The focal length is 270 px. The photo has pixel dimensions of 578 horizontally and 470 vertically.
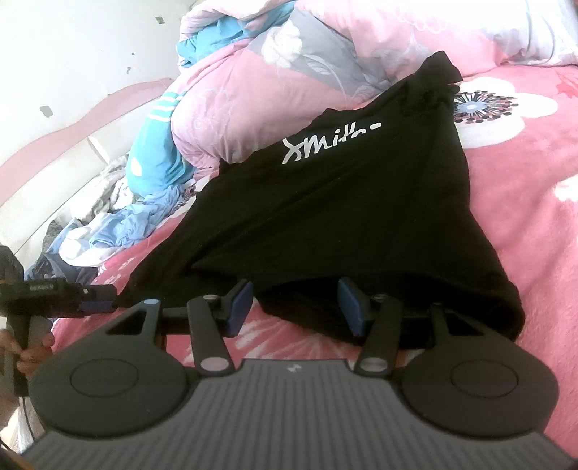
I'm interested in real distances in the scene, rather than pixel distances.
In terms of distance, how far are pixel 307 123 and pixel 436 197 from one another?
373 millimetres

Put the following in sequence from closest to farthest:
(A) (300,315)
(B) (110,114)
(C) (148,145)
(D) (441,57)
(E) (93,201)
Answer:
1. (A) (300,315)
2. (D) (441,57)
3. (C) (148,145)
4. (E) (93,201)
5. (B) (110,114)

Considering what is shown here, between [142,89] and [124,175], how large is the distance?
718mm

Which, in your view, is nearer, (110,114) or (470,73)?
(470,73)

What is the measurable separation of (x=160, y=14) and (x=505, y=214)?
248.5 centimetres

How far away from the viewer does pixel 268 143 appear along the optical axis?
510 millimetres

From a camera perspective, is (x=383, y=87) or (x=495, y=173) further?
(x=383, y=87)

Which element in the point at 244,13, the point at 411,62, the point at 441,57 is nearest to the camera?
the point at 441,57

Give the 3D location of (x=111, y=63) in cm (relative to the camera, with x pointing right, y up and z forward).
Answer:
(-111.4, 99.5, 114.6)

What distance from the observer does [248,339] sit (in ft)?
0.537

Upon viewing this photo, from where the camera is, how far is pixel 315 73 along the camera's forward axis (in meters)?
0.440

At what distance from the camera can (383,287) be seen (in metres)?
0.124

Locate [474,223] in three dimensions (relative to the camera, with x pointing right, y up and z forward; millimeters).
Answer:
(103, 1, 130)

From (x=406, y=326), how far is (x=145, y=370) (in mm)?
78

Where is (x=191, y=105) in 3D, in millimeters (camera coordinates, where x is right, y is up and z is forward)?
(-223, 262, 519)

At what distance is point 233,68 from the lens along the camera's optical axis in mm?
492

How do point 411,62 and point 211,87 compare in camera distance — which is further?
point 211,87

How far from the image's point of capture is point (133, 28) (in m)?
1.275

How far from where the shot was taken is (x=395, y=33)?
336 mm

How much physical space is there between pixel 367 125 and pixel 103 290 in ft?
1.327

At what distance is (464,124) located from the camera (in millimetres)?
257

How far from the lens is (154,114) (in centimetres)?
59.0

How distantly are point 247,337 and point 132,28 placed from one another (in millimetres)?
2149
